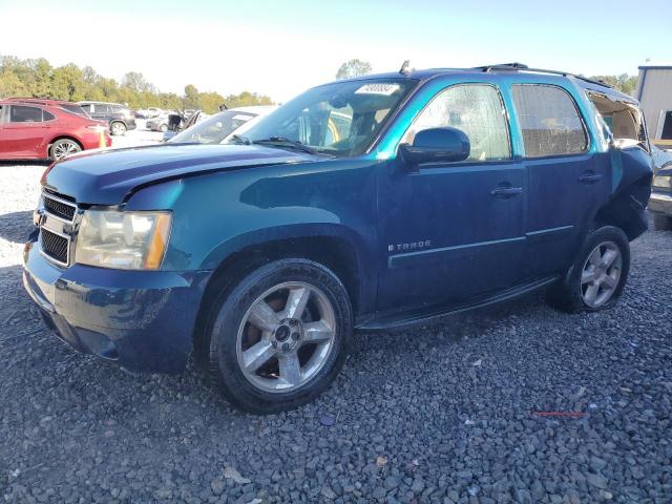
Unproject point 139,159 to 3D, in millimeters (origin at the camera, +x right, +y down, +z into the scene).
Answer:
(-1026, -484, 2785)

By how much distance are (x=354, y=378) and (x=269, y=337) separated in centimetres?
72

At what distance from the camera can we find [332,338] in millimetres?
2908

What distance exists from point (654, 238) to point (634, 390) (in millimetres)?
5260

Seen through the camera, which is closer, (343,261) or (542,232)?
(343,261)

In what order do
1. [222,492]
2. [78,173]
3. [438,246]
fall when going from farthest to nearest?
[438,246] → [78,173] → [222,492]

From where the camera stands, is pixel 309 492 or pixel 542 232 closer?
pixel 309 492

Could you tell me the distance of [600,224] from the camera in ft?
13.8

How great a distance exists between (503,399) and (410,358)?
68cm

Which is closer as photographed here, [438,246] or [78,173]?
[78,173]

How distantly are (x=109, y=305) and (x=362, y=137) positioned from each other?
5.23 ft

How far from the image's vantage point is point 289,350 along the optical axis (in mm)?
2809

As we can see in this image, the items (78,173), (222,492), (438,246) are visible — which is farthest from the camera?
(438,246)

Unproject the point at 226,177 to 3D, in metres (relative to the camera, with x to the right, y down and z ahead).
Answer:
(-0.51, -0.34, 2.47)

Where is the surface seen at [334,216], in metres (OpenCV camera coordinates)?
(-0.01, -0.18, 2.72)

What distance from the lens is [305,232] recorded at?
2.66 m

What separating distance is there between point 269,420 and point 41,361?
4.95ft

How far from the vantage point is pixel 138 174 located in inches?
98.0

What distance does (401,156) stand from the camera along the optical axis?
293 cm

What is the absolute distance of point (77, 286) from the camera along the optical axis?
2396 mm

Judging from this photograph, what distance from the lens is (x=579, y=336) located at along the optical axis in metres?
3.84

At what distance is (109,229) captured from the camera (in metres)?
2.38

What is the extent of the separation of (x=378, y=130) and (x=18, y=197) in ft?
25.6
